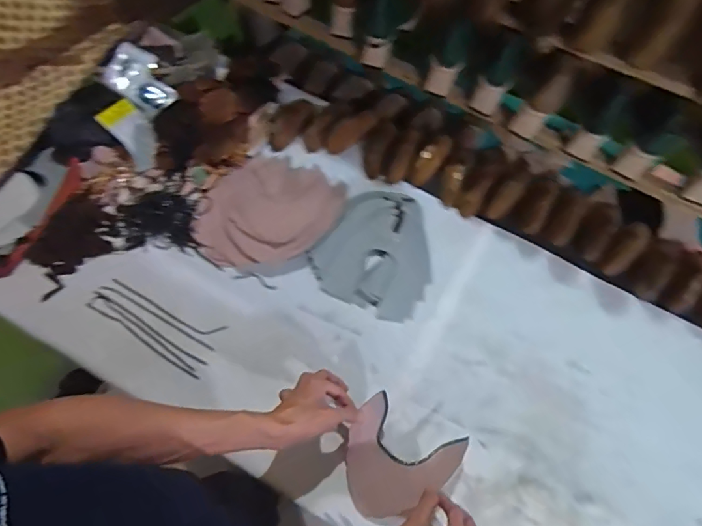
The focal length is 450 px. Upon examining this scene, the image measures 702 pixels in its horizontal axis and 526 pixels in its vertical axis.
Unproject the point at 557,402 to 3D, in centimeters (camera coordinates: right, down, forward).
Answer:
(32.8, 22.2, 71.9)

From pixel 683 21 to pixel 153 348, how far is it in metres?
0.89

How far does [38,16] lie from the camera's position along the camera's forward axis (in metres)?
0.87

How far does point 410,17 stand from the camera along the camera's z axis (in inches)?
34.79

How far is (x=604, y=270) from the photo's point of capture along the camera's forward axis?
82.1cm

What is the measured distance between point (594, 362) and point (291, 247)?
0.54 metres

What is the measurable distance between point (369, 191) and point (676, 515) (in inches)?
27.11

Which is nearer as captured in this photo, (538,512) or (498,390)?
(538,512)

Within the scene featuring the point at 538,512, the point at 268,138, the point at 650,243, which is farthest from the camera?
the point at 268,138

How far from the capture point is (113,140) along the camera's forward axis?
0.88 meters

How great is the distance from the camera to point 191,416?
0.49 metres

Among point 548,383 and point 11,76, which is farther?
point 11,76

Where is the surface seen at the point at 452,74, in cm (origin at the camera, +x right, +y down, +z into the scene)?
(18.3, -34.2, 82.2)

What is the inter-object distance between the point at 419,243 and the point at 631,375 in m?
0.40

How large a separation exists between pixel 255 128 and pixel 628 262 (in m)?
0.75

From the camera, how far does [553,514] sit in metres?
0.65

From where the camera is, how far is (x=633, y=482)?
0.67 m

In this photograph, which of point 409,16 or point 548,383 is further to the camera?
point 409,16

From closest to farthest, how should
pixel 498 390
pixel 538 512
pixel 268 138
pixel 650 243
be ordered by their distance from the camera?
pixel 538 512
pixel 498 390
pixel 650 243
pixel 268 138

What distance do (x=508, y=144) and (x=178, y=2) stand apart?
34.32 inches

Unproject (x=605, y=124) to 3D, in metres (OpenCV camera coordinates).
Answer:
(0.445, -0.242, 0.789)

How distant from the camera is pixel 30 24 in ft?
2.83

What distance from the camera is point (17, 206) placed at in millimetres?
842
